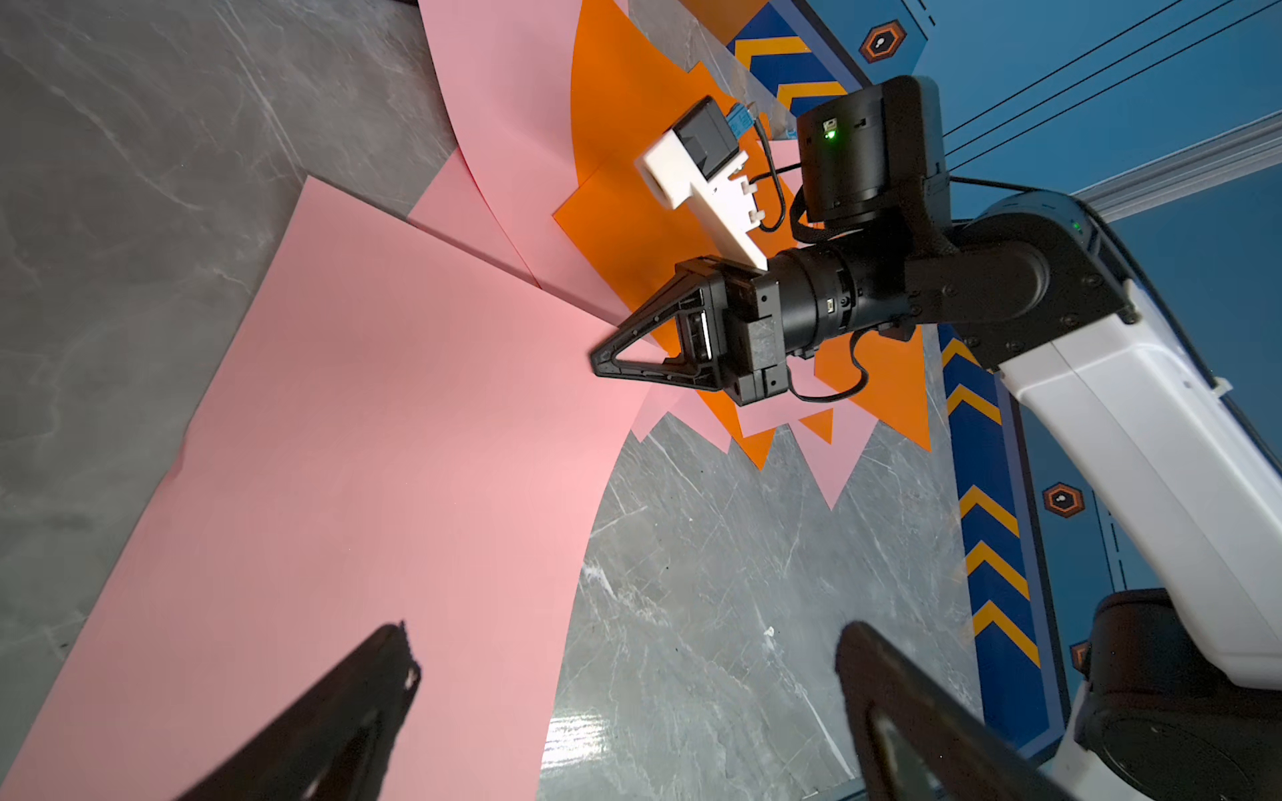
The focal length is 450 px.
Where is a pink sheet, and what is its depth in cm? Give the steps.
Location: (384, 482)
Edges: (159, 487), (555, 687)
Span in pixels = √((555 - 159)² + (687 - 487)²) = 444 px
Real span ≈ 21.4 cm
Depth = focal length · real span / span in pixels = 450 · 21.4 / 444 = 21.7 cm
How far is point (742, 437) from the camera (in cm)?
41.0
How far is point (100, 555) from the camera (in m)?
0.173
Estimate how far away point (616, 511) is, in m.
0.316
